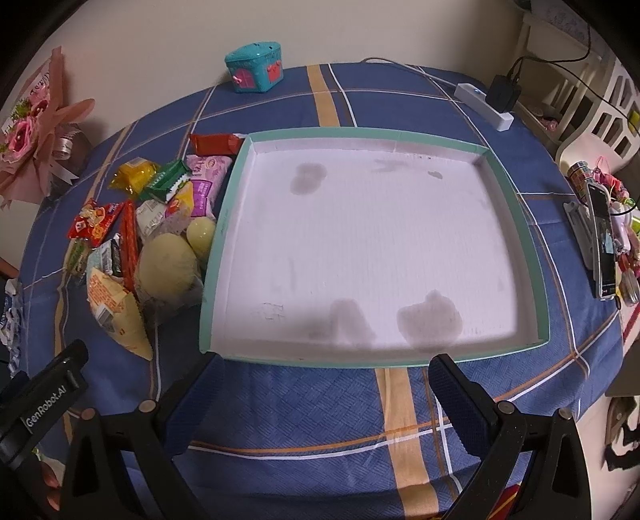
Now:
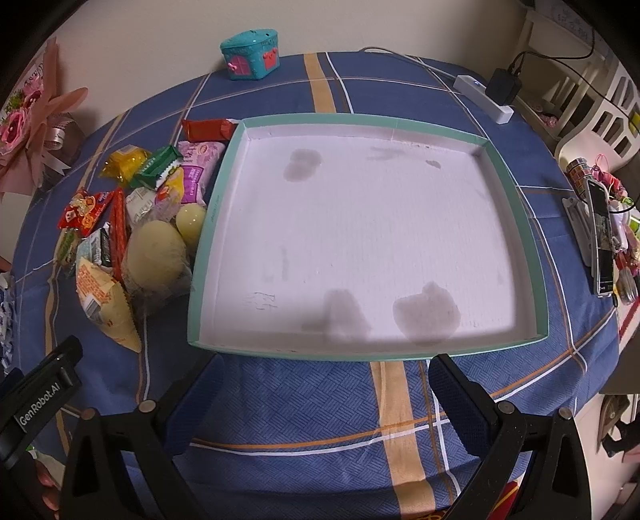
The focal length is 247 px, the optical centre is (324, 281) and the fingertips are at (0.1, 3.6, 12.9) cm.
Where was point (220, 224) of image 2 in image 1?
[229, 237]
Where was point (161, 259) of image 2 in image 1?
[172, 271]
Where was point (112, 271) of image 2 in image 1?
[123, 281]
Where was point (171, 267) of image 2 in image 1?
[183, 279]
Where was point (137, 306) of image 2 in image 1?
[149, 316]
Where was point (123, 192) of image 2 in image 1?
[133, 204]
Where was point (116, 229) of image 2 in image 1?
[126, 240]
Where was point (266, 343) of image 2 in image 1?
[274, 351]
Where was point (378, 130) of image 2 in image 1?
[381, 143]
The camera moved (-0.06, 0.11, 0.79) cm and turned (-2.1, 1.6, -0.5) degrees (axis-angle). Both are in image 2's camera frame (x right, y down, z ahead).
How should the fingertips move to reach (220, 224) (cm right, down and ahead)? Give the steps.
In image 1: (229, 237)
Lens distortion: small
Corrected for the turn = (229, 237) rotated by (2.1, -1.6, 0.5) degrees = (221, 226)
Shift in y = 226 − 224 = 2 px, too small to triangulate
Depth by eye ≈ 19.7 cm
Right of the camera ≈ -9.0 cm
Down from the camera ≈ -5.0 cm
Offset = (right, down, depth) − fingertips = (-9.0, -5.0, 19.7) − (0.1, 3.6, 12.9) = (-9.1, -8.6, 6.8) cm
If I closed now, would that point be between the fingertips? no
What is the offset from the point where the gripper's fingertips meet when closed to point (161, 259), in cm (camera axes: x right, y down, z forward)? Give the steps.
In image 1: (172, 271)
Lens distortion: too large to triangulate
Depth by eye ≈ 15.6 cm
Right of the camera ≈ -12.3 cm
Down from the camera ≈ -1.7 cm
Offset = (right, down, depth) − fingertips = (-12.3, -1.7, 15.6) − (0.1, 3.6, 12.9) = (-12.4, -5.3, 2.7) cm
If I closed now, would that point be between the fingertips? no
